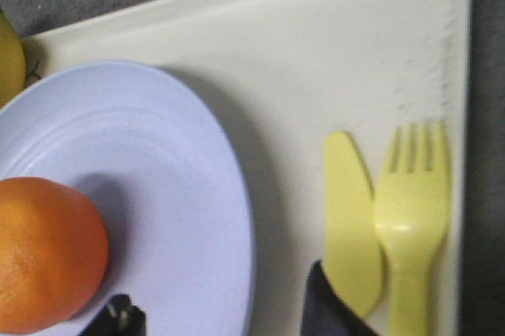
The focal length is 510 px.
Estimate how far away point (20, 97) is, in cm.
28.6
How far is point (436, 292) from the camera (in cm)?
17.3
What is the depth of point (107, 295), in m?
0.251
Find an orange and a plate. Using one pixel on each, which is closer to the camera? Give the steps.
Orange: at (29, 242), depth: about 20.7 cm
Plate: at (113, 129), depth: about 28.2 cm
Comparison: 20.7 < 28.2
Closer: orange
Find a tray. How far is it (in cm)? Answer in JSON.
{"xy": [301, 48], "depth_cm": 23.2}
